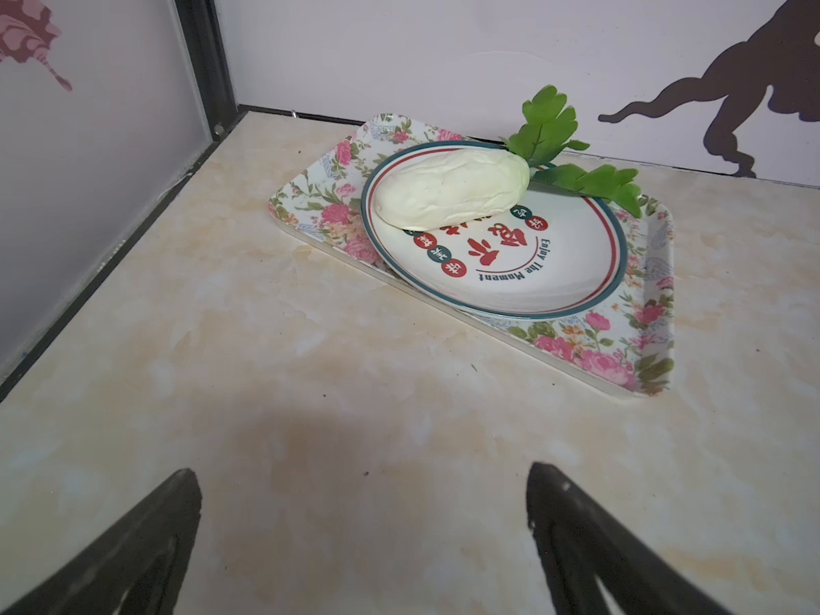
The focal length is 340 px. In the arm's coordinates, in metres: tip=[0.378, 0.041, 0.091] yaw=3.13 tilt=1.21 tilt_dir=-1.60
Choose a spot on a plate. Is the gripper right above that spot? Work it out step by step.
Plate: pixel (556, 266)
Where the gripper would land: (352, 542)
Error right in the picture ≈ 0.146 m
Error up in the picture ≈ 0.155 m
Picture right, in the arm's axes = (cos(yaw), sin(yaw)) = (cos(3.13), sin(3.13)) = (-1.000, 0.012)
Picture up, in the arm's axes = (-sin(yaw), cos(yaw)) = (-0.012, -1.000)
Move = error right × picture right + error up × picture up = 0.146 × (-1.000, 0.012) + 0.155 × (-0.012, -1.000) = (-0.148, -0.153) m
Target = tip + move = (0.378, 0.041) + (-0.148, -0.153) = (0.230, -0.112) m
Length of the move = √((-0.148)² + (-0.153)²) = 0.213 m
Lined up (within 0.02 m)? 0.213 ≥ 0.02, so no
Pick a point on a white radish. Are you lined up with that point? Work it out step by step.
White radish: pixel (449, 192)
Where the gripper would land: (352, 542)
Error right in the picture ≈ 0.065 m
Error up in the picture ≈ 0.187 m
Picture right, in the arm's axes = (cos(yaw), sin(yaw)) = (cos(3.13), sin(3.13)) = (-1.000, 0.012)
Picture up, in the arm's axes = (-sin(yaw), cos(yaw)) = (-0.012, -1.000)
Move = error right × picture right + error up × picture up = 0.065 × (-1.000, 0.012) + 0.187 × (-0.012, -1.000) = (-0.067, -0.186) m
Target = tip + move = (0.378, 0.041) + (-0.067, -0.186) = (0.311, -0.145) m
Length of the move = √((-0.067)² + (-0.186)²) = 0.198 m
Lined up (within 0.02 m)? 0.198 ≥ 0.02, so no
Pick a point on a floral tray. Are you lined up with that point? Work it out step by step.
Floral tray: pixel (657, 319)
Where the gripper would land: (352, 542)
Error right in the picture ≈ 0.202 m
Error up in the picture ≈ 0.114 m
Picture right, in the arm's axes = (cos(yaw), sin(yaw)) = (cos(3.13), sin(3.13)) = (-1.000, 0.012)
Picture up, in the arm's axes = (-sin(yaw), cos(yaw)) = (-0.012, -1.000)
Move = error right × picture right + error up × picture up = 0.202 × (-1.000, 0.012) + 0.114 × (-0.012, -1.000) = (-0.203, -0.112) m
Target = tip + move = (0.378, 0.041) + (-0.203, -0.112) = (0.175, -0.071) m
Length of the move = √((-0.203)² + (-0.112)²) = 0.232 m
Lined up (within 0.02 m)? 0.232 ≥ 0.02, so no
